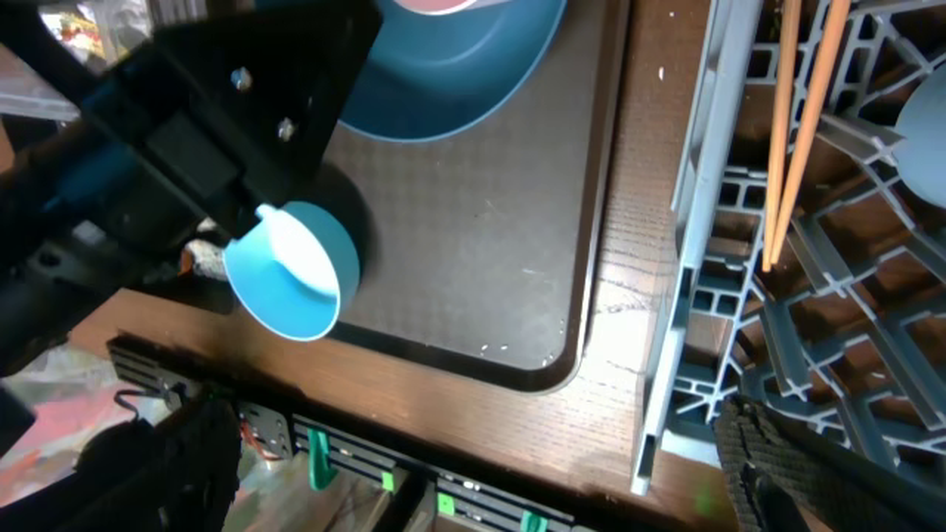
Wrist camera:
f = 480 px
If you covered the right half of this photo with your hand, would most of the cup still be visible?
Answer: Yes
Suppose the image were accidentally flipped left-to-right. On which side of centre would the cup then be, right or left?
Answer: Right
